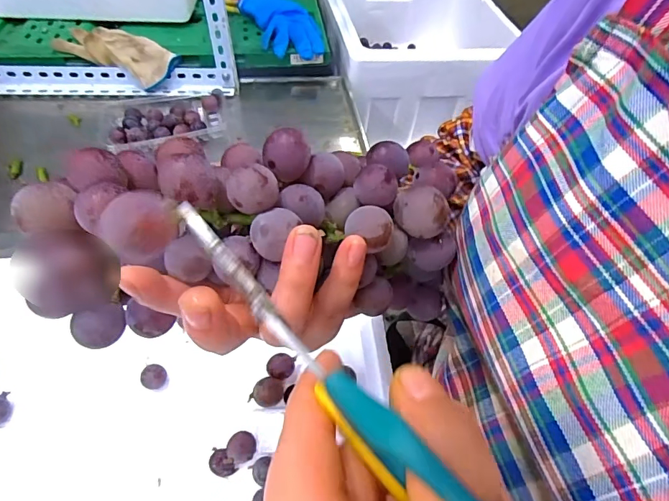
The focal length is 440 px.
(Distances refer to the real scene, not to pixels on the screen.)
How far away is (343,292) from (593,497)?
0.124m

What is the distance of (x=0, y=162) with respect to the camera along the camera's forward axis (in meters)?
0.609

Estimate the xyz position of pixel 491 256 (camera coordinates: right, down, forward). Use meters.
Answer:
(0.076, 0.003, 0.214)

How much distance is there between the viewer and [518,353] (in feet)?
0.636

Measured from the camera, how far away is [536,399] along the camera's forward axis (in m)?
0.181

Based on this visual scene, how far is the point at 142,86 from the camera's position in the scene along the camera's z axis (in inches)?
28.04

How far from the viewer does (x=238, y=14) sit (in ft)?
2.679

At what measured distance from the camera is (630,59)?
16.9 centimetres

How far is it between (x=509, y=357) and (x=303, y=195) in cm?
12.0

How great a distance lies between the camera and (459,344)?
0.860ft

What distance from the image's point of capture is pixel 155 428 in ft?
1.260

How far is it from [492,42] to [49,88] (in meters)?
0.990

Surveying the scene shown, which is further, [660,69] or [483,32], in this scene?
[483,32]

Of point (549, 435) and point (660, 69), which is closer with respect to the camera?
point (660, 69)

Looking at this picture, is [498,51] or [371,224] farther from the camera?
[498,51]

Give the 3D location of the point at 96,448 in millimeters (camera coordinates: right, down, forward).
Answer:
(-205, 170, 380)

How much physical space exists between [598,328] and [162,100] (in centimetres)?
70.1

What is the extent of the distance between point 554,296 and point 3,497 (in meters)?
0.439

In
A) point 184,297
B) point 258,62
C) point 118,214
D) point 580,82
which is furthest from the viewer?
point 258,62

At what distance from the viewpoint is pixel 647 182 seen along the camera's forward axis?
158 mm

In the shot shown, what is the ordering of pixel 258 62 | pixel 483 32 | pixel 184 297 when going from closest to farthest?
pixel 184 297
pixel 258 62
pixel 483 32

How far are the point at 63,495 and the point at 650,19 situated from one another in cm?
48.5

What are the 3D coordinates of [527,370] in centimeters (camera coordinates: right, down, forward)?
(8.2, 5.1, 18.8)
